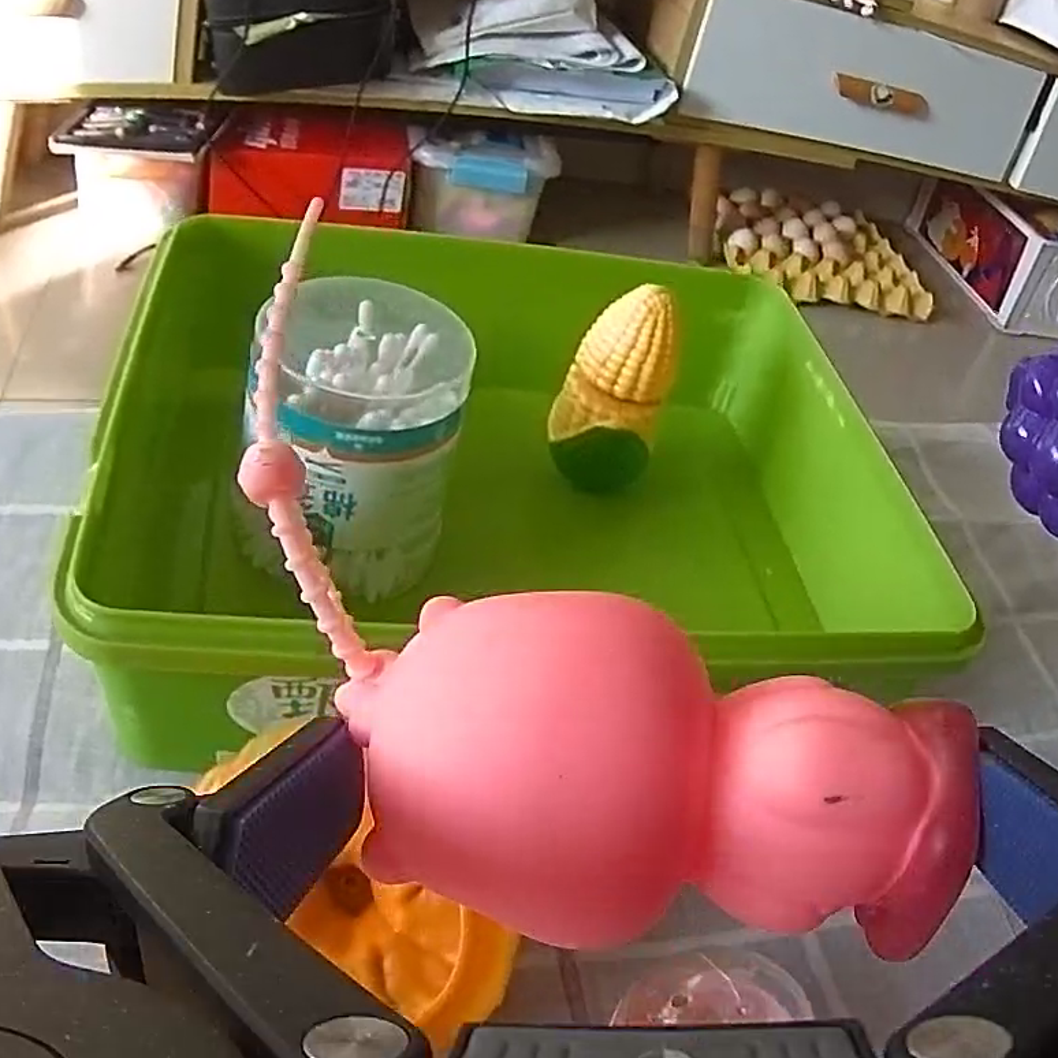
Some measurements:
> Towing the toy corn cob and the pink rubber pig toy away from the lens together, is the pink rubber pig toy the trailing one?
Yes.
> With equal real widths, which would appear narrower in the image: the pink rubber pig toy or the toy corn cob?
The toy corn cob.
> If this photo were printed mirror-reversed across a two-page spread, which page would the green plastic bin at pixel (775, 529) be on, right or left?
Left.
